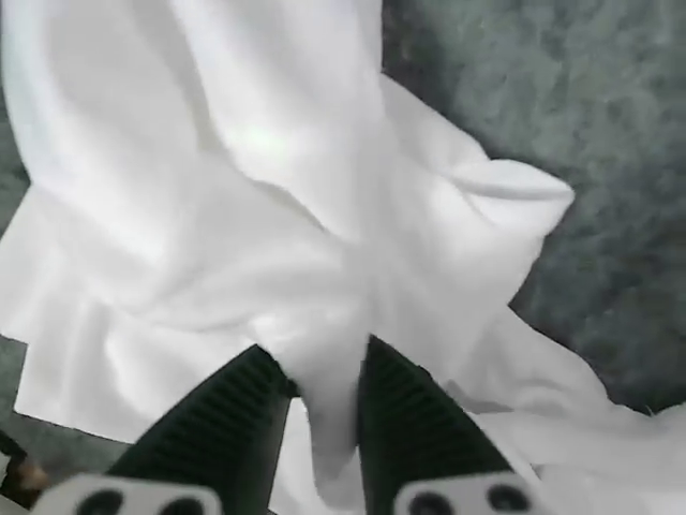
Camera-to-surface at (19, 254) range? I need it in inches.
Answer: 6.1
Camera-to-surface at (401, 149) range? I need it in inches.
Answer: 4.8
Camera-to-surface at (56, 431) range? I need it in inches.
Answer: 8.2
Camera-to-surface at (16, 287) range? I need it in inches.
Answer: 6.2
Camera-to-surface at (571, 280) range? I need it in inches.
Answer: 5.9
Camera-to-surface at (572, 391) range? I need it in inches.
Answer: 5.9
